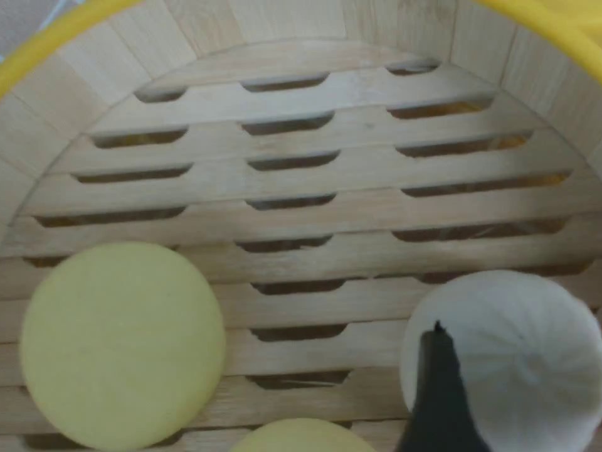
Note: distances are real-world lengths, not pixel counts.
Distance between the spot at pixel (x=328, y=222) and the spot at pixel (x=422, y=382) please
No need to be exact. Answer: Around 0.09 m.
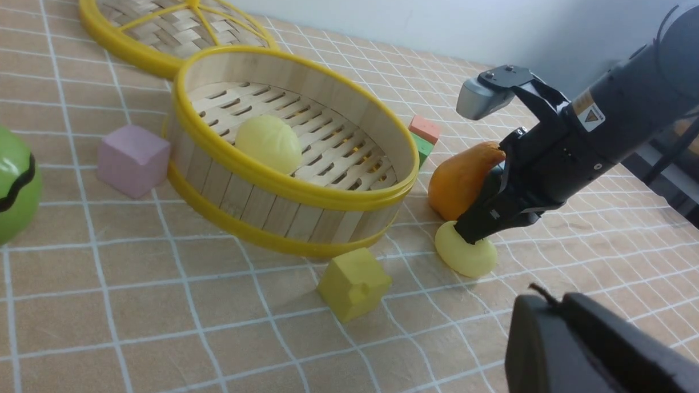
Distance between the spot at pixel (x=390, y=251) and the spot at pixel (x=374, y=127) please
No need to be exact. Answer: Around 0.14 m.
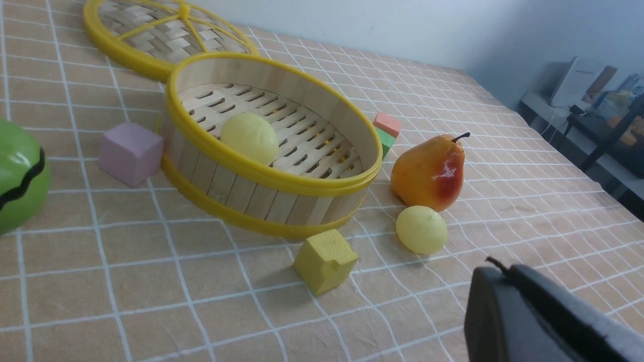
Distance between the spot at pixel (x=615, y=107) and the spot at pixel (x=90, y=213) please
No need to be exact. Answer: Around 1.52 m.
